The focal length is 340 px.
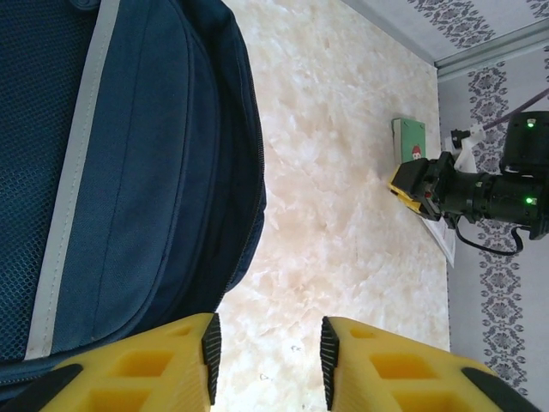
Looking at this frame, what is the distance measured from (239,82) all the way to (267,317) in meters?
0.247

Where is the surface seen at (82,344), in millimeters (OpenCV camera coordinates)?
(-94, 69, 169)

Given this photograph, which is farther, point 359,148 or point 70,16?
point 359,148

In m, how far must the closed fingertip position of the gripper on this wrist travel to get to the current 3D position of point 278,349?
0.313

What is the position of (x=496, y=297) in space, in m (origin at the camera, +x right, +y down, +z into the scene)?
(0.464, 0.181, 0.681)

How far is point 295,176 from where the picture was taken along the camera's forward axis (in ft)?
1.367

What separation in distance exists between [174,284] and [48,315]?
70 millimetres

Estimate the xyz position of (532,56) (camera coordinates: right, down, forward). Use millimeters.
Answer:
(520, -301, 659)

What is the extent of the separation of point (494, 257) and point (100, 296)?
0.754m

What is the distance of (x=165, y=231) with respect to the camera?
0.660 ft

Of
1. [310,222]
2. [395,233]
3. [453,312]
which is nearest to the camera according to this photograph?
[310,222]

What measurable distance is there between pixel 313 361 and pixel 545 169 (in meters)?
0.343

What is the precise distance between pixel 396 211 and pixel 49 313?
523 millimetres

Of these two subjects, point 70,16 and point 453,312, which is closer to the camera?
point 70,16

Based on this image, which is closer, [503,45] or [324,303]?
[324,303]

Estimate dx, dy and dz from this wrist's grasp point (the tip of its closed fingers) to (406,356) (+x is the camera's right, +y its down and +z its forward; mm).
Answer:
(29, -3, -22)

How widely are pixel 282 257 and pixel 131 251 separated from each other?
22.6 centimetres

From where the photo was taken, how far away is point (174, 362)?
67 millimetres

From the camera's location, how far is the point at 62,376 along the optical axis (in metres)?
0.061

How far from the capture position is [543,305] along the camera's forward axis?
62.5 centimetres

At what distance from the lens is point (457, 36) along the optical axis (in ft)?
2.209

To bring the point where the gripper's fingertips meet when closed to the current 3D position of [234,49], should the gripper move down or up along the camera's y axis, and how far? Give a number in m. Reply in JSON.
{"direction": "up", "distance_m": 0.151}

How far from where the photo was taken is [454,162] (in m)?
0.448

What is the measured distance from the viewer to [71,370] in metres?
0.063

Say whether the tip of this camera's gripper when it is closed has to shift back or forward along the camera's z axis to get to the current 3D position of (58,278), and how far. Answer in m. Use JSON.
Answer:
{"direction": "forward", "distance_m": 0.074}

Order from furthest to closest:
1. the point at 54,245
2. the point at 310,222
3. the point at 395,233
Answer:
the point at 395,233
the point at 310,222
the point at 54,245

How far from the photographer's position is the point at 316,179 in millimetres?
442
